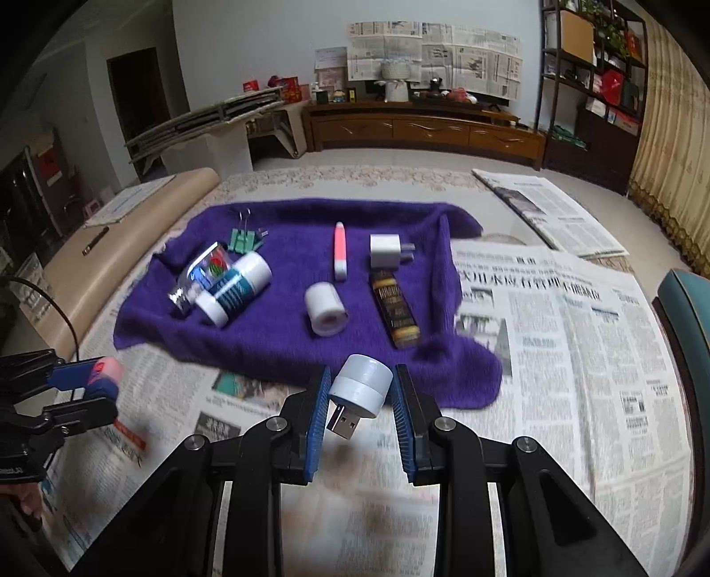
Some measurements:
Which of these two is further from the camera: the spot at [358, 268], the spot at [477, 486]?
the spot at [358, 268]
What is the distance between the camera and the spot at [381, 101]?
about 1535 mm
Judging by depth only, is the spot at [172, 263] nearer to the viewer than the spot at [173, 206]?
yes
From the camera, how far is the spot at [474, 329]?
about 216 mm
What is the depth value of the spot at [336, 331]?
about 218 mm
If you stretched a string from the spot at [474, 329] straight to the spot at [381, 101], how long would it be?
about 1951 mm
